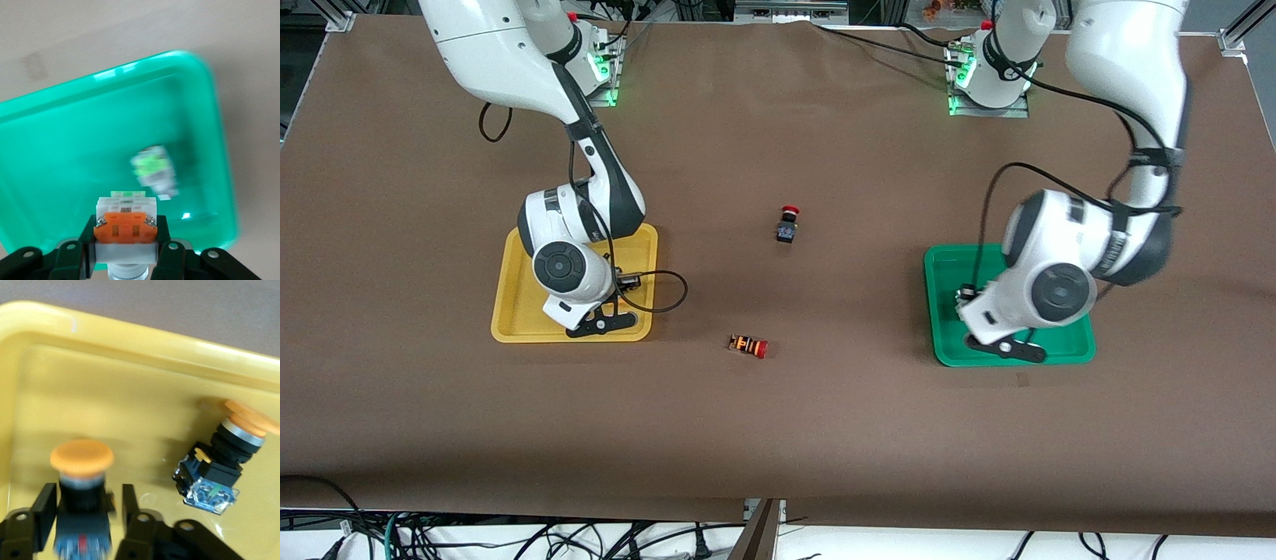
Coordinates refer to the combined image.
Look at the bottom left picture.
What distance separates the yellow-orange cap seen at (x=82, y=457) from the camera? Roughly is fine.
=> 15 cm
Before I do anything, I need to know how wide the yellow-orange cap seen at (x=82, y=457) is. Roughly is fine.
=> 4 cm
